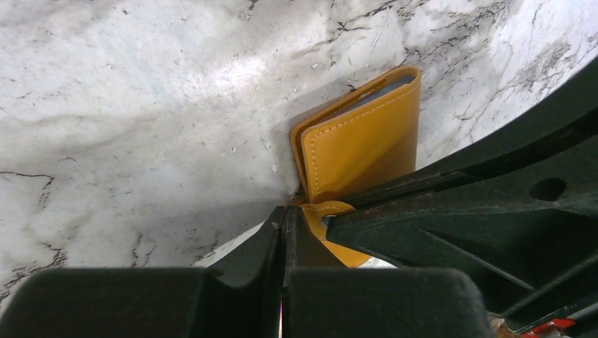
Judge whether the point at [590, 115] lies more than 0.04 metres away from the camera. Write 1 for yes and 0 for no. 1
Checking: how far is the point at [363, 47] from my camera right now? around 0.142 metres
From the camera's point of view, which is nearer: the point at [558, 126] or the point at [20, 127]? the point at [20, 127]
